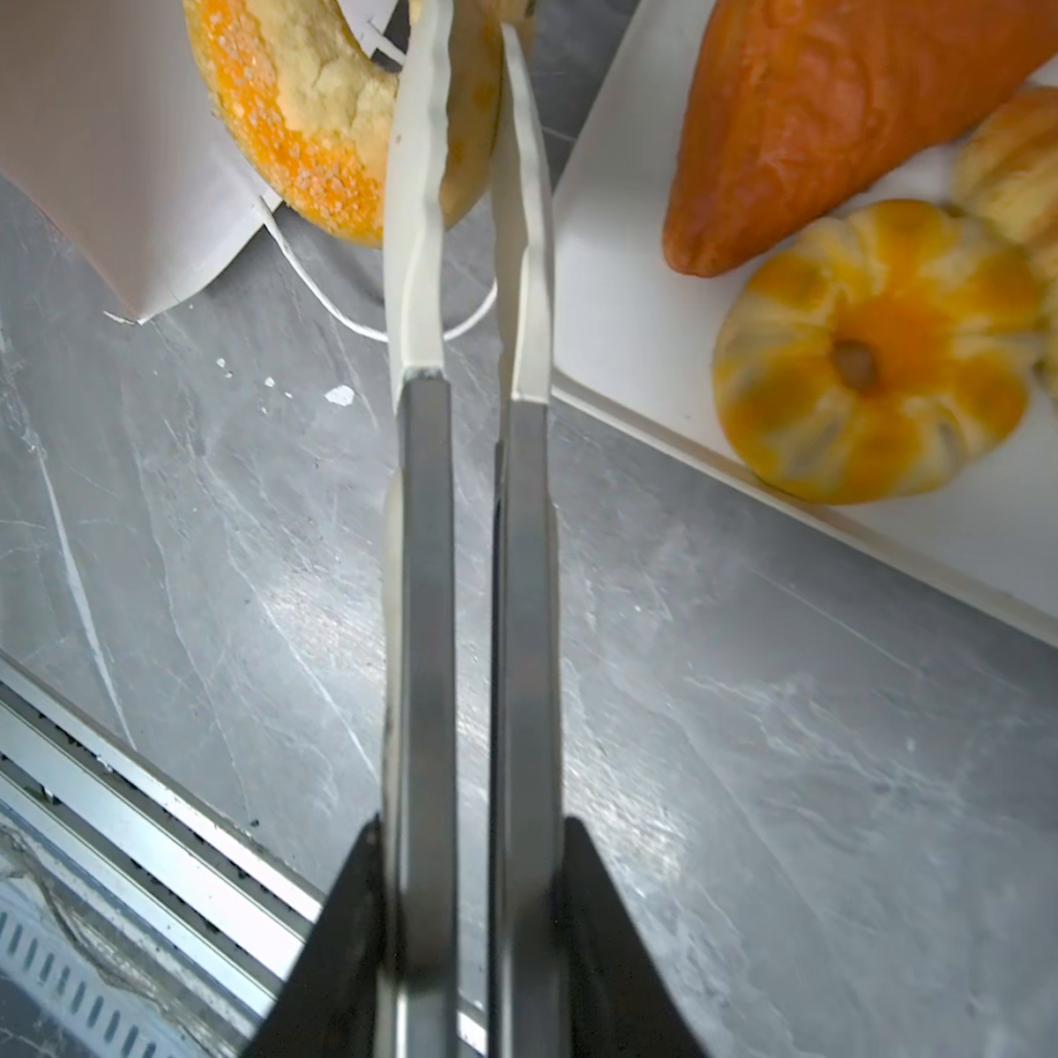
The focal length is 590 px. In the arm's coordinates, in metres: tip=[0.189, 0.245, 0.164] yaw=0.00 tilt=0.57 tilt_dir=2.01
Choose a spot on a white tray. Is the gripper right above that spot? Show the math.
White tray: pixel (1013, 538)
Going straight down, the gripper lands at: (559, 658)
Error right in the image ≈ 0.157 m
Error up in the image ≈ 0.045 m
Image right, in the arm's axes = (cos(yaw), sin(yaw)) = (cos(0.00), sin(0.00)) = (1.000, 0.000)
Image up, in the arm's axes = (-sin(yaw), cos(yaw)) = (0.000, 1.000)
Move = error right × image right + error up × image up = 0.157 × (1.000, 0.000) + 0.045 × (0.000, 1.000) = (0.157, 0.045) m
Target = tip + move = (0.189, 0.245) + (0.157, 0.045) = (0.346, 0.290) m
Length of the move = √(0.157² + 0.045²) = 0.163 m
Lined up (within 0.02 m)? 0.163 ≥ 0.02, so no
